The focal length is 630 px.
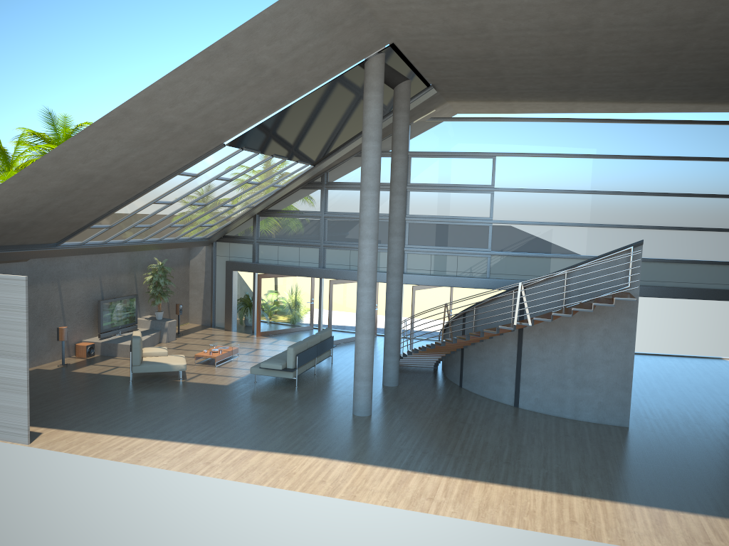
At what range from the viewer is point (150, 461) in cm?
981

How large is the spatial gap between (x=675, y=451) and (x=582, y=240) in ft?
24.5

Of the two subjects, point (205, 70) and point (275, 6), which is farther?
point (205, 70)

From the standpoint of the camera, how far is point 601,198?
56.3 feet

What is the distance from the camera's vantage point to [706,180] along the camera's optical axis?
1686cm

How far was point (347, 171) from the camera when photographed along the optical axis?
18.7 metres

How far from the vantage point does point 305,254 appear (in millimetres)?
19392

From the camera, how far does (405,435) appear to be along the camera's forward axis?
447 inches

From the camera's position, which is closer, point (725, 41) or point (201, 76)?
point (201, 76)

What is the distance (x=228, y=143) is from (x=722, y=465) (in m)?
10.7

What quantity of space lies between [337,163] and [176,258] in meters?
6.40

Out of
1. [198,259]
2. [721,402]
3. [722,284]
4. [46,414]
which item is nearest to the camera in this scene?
[46,414]

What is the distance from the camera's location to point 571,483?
951 cm

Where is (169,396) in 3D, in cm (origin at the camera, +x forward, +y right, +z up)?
(1320, -409, -258)

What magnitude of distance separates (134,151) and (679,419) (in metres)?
11.8

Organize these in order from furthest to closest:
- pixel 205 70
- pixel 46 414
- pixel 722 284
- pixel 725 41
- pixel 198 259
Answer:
1. pixel 198 259
2. pixel 722 284
3. pixel 46 414
4. pixel 725 41
5. pixel 205 70

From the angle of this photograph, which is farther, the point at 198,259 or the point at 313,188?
the point at 198,259

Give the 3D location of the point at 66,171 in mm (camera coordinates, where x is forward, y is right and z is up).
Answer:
(10613, -5009, 1705)

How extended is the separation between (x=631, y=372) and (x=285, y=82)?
8.45 m

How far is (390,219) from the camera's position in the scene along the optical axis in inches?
563

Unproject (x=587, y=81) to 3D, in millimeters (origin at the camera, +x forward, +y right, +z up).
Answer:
(14325, 5064, 4353)

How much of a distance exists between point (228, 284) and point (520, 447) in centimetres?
1210

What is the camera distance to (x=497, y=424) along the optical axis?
39.9 feet
